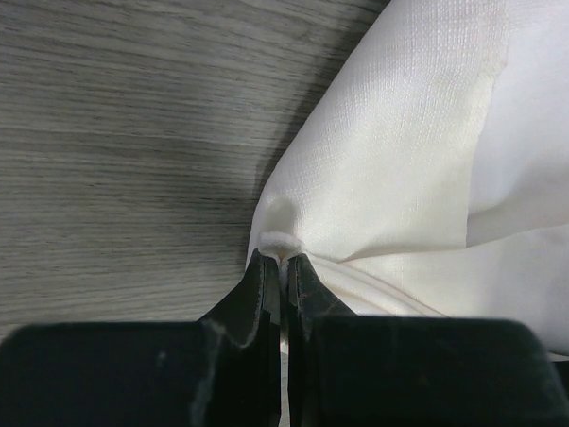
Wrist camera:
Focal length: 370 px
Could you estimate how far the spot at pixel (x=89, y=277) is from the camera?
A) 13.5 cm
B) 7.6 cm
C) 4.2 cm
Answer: A
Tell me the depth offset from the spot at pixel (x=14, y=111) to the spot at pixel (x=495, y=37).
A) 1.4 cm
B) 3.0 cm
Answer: B
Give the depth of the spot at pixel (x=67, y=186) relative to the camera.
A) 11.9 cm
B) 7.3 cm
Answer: A
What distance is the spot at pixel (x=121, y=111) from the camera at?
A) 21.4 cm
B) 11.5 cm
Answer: B
